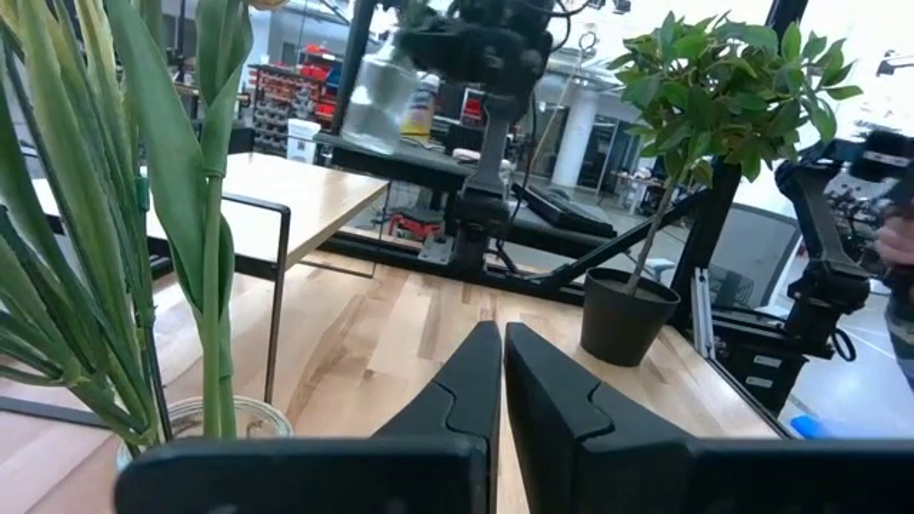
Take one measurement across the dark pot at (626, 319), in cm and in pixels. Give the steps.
Actual size ≈ 10.9 cm
Edge pixels: (584, 307), (659, 330)
Apparent size = √((659 − 584)² + (330 − 307)²) = 78 px
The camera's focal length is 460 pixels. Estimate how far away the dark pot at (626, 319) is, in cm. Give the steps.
Distance from the camera = focal length × actual size ÷ apparent size = 460 × 10.9 ÷ 78 = 64.3 cm
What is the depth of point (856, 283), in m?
0.756
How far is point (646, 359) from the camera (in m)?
0.702
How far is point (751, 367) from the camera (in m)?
0.825
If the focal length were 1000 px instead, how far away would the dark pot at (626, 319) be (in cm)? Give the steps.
Distance from the camera = focal length × actual size ÷ apparent size = 1000 × 10.9 ÷ 78 = 139.7 cm
